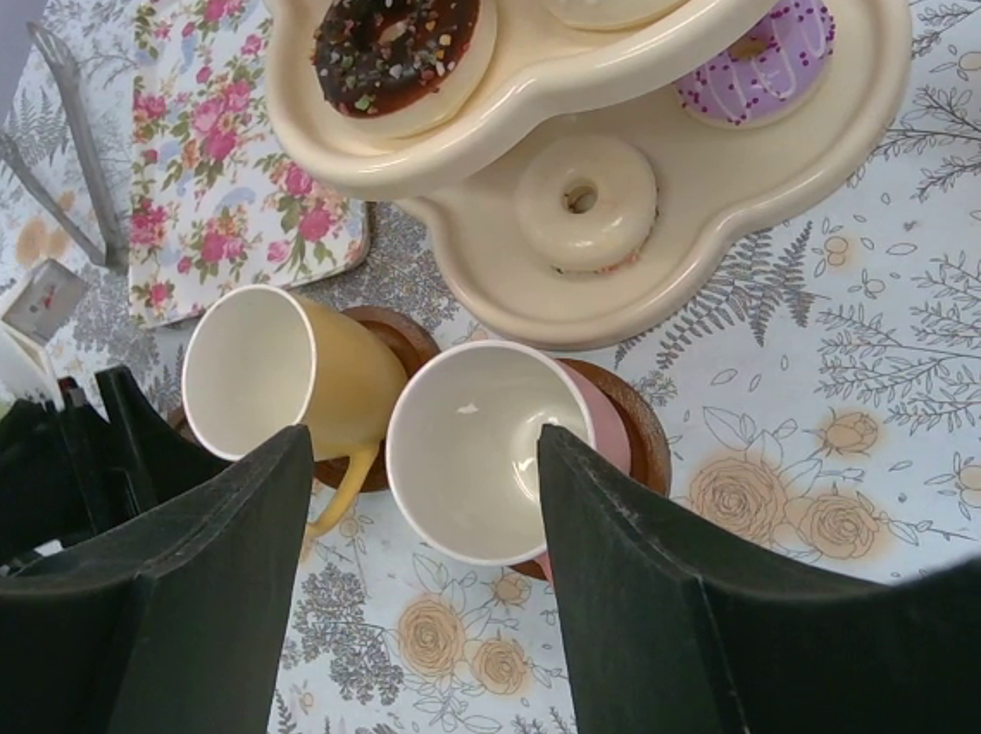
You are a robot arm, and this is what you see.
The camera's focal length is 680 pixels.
Input: Using the brown saucer at (649, 462) as the anchor, say whether the yellow cup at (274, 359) is right or left of it in the image.
Output: left
Input: In the camera's frame, what displacement brings the yellow cup at (274, 359) to where the flowered tray at (228, 216) is? Give left/right, up/down and forward/back.
Output: left: 6.6 cm / up: 10.2 cm / forward: 14.0 cm
Input: In the image, is the brown saucer at (649, 462) up or down from the flowered tray at (228, 216)?
Output: down
Input: Thinking about the brown saucer at (649, 462), would the flowered tray at (228, 216) need to go farther away from the camera or closer to the camera to end up in the same spot?
Output: closer
